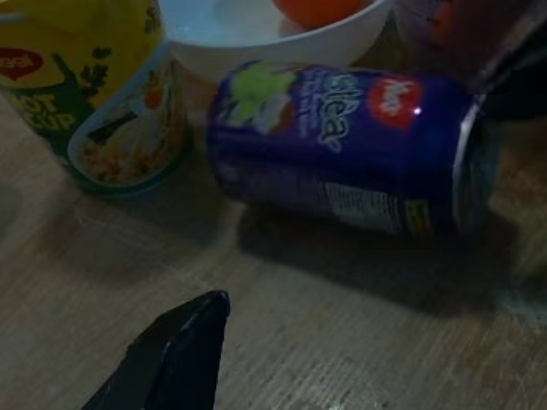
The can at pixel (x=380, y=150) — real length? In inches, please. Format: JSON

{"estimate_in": 4.9}

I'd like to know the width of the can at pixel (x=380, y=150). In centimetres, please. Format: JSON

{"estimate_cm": 6.3}

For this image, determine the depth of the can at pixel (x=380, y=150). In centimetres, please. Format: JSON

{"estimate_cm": 23.5}

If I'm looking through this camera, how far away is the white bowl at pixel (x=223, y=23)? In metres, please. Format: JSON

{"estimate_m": 0.393}

